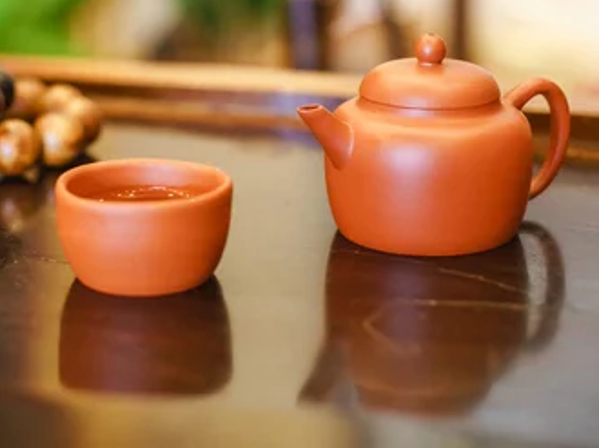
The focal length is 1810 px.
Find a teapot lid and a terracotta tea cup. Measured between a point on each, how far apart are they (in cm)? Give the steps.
Teapot lid: pixel (431, 80), depth: about 69.5 cm
Terracotta tea cup: pixel (144, 224), depth: about 64.2 cm
Difference in the image plane: about 12.0 cm
Depth difference = 69.5 - 64.2 = 5.3 cm
Distance = sqrt(difference in the image plane^2 + depth difference^2) = sqrt(12.0^2 + 5.3^2) = 13.1 cm
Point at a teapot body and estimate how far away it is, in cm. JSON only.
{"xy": [432, 178], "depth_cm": 68.0}
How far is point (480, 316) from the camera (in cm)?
62.8
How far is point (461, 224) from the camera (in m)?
0.682
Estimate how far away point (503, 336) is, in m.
0.612
